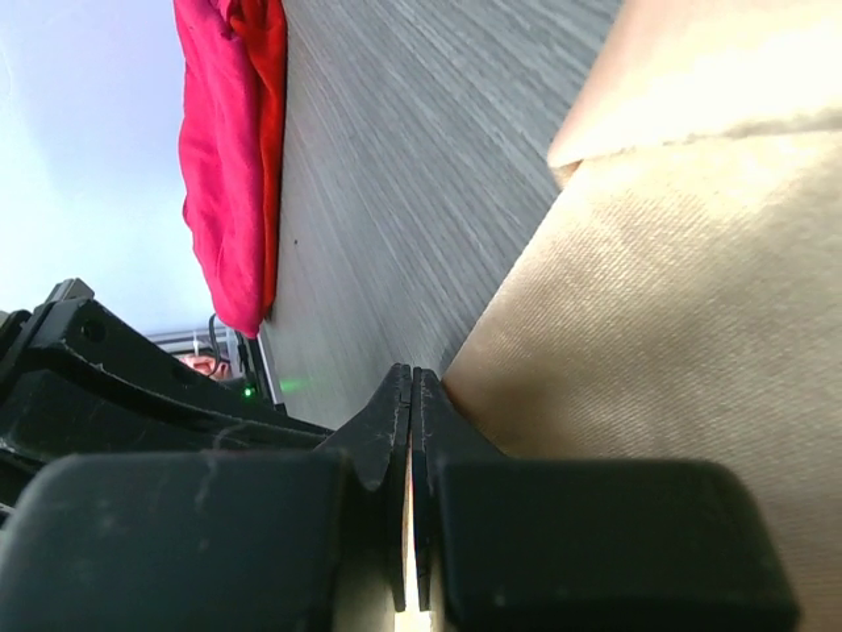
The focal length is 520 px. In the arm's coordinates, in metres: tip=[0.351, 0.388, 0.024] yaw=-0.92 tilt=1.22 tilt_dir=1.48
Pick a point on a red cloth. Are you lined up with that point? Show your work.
Red cloth: at (258, 23)
Spot straight below the gripper: (440, 373)
Gap right in the picture ~ -0.182 m
Gap up in the picture ~ 0.150 m
Picture right, in the arm's axes = (cos(yaw), sin(yaw)) = (cos(-0.92), sin(-0.92)) = (0.606, -0.796)
Picture up, in the arm's axes = (-sin(yaw), cos(yaw)) = (0.796, 0.606)
Move = gap right * picture right + gap up * picture up = -0.182 * (0.606, -0.796) + 0.150 * (0.796, 0.606) = (0.009, 0.236) m
New position = tip + move = (0.351, 0.388) + (0.009, 0.236) = (0.360, 0.624) m
Length of the move = sqrt(0.009**2 + 0.236**2) = 0.236 m
Lined up (within 0.02 m)? 0.236 >= 0.02, so no
